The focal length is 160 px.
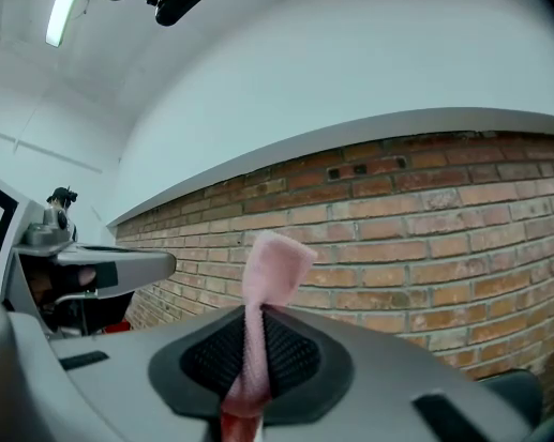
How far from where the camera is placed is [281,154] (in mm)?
464

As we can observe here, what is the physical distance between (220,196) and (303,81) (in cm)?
52.5

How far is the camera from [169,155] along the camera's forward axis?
0.707m

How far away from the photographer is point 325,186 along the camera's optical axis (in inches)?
18.49

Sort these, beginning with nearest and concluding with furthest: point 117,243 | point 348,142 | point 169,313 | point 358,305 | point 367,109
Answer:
1. point 367,109
2. point 358,305
3. point 348,142
4. point 169,313
5. point 117,243

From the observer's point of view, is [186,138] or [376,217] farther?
[186,138]

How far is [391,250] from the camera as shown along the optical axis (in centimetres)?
36.0

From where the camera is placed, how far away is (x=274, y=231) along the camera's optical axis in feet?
1.672

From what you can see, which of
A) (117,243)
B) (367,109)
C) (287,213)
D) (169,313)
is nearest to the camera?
(367,109)

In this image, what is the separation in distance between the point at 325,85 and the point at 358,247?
1.491 ft

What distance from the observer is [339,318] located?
37.3cm

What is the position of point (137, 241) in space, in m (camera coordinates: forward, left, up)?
(1.014, 1.113, -0.163)

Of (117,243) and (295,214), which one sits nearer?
(295,214)

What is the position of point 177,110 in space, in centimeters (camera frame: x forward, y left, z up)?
(85.3, 65.7, 76.7)

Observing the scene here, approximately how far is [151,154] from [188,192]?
0.587 m

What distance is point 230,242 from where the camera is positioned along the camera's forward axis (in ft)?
1.900

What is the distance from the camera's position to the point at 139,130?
1393 millimetres

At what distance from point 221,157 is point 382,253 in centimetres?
54.2

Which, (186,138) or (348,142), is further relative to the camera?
(186,138)

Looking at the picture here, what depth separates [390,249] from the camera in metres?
0.362

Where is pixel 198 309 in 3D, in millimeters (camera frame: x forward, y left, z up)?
(574, 320, -376)

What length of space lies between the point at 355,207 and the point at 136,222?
5.204 feet

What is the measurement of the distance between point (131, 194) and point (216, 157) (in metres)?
1.004
